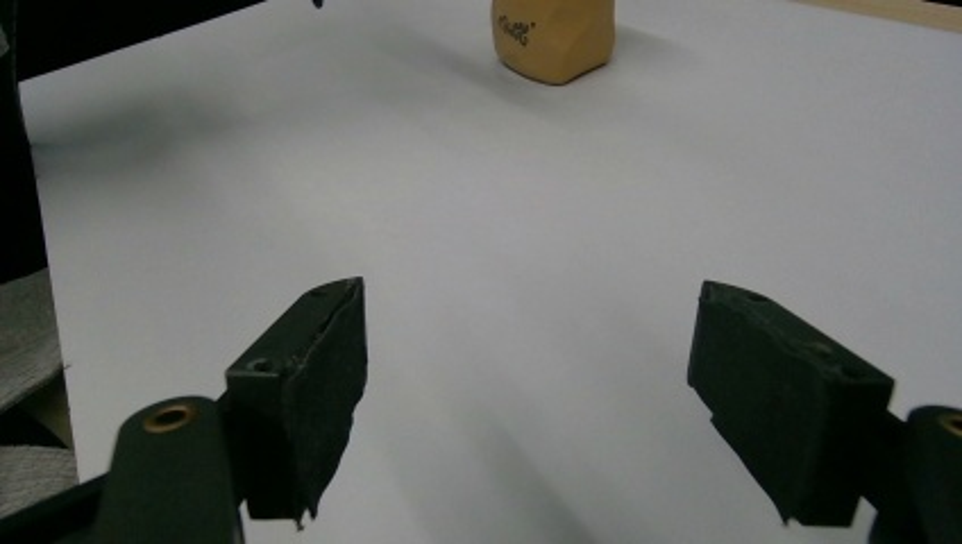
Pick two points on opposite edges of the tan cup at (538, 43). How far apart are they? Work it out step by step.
True size ≈ 7.7 cm
Edge pixels: (495, 43), (613, 43)
Size in pixels = 613 - 495 = 118 px
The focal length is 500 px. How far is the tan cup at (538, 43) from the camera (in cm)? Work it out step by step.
Depth = focal length · true size / size in pixels = 500 · 7.7 / 118 = 32.6 cm
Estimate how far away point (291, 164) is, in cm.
30.6
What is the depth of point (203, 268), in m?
0.25
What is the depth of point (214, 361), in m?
0.21
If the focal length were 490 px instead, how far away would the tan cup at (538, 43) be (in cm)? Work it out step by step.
Depth = focal length · true size / size in pixels = 490 · 7.7 / 118 = 32.0 cm
